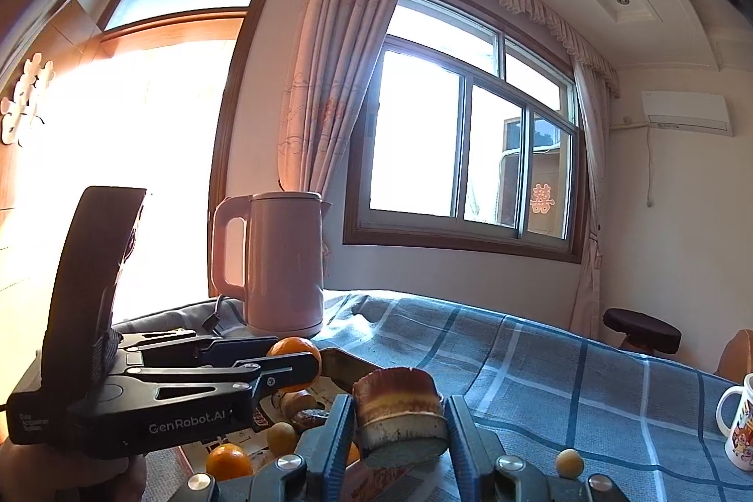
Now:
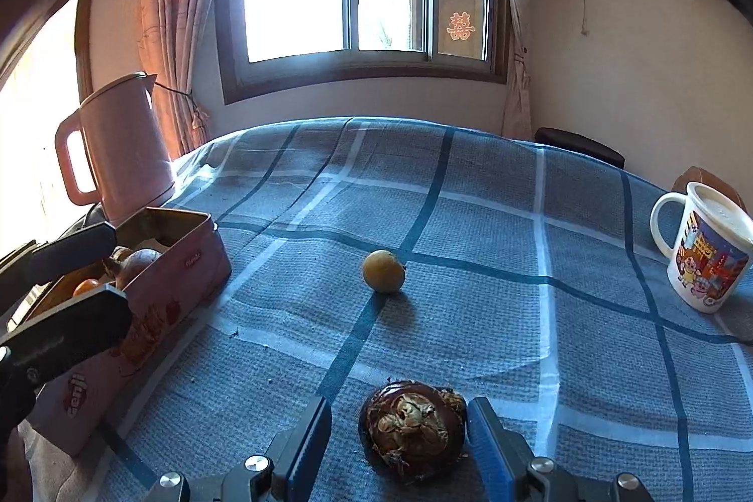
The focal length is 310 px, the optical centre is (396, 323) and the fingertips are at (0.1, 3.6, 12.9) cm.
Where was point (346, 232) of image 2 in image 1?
[527, 428]
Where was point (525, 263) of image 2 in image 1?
[642, 456]
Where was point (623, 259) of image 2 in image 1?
[697, 444]
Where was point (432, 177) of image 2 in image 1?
[572, 384]
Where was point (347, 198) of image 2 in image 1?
[516, 395]
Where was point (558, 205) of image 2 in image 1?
[655, 408]
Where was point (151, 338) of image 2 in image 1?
[381, 488]
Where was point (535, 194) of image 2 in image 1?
[642, 400]
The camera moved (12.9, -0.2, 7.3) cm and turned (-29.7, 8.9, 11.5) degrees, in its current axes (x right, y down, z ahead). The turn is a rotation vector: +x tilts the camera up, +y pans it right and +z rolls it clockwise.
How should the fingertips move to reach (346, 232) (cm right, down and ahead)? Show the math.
In image 1: (527, 428)
Lens distortion: too large to triangulate
Estimated depth ≈ 23.5 cm
Right of the camera ≈ -4.0 cm
Down from the camera ≈ -7.2 cm
Offset = (right, down, depth) − fingertips = (-4.0, -7.2, 23.5) − (0.1, 3.6, 12.9) = (-4.1, -10.8, 10.6) cm
Between the fingers? no
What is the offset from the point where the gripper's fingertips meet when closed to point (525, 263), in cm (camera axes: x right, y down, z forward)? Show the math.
In image 1: (642, 456)
Lens distortion: too large to triangulate
Estimated depth ≈ 21.4 cm
Right of the camera ≈ 9.6 cm
Down from the camera ≈ -4.5 cm
Offset = (right, down, depth) − fingertips = (9.6, -4.5, 21.4) − (0.1, 3.6, 12.9) = (9.5, -8.1, 8.5) cm
Between the fingers? no
